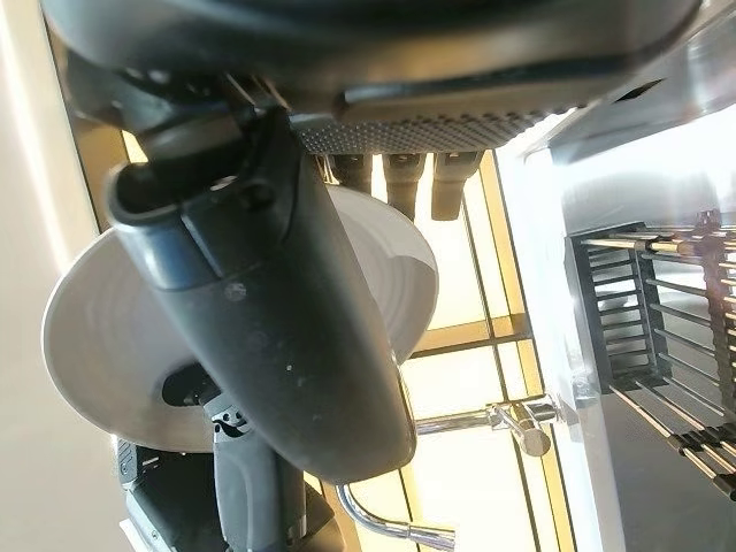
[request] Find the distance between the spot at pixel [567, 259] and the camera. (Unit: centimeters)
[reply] 48.7 cm
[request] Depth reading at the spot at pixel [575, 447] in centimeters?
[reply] 51.5 cm
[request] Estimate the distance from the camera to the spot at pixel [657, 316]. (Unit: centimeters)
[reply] 43.9 cm
